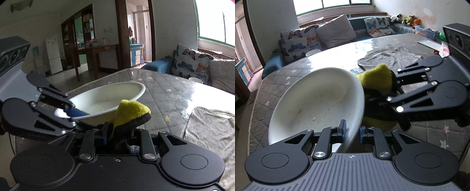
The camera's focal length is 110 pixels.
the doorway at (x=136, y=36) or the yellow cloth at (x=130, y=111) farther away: the doorway
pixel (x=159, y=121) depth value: 24.1 cm
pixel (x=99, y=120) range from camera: 15.4 cm
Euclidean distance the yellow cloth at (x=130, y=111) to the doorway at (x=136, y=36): 417.8 cm
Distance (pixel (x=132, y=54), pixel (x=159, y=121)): 299.5 cm
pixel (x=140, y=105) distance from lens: 11.0 cm
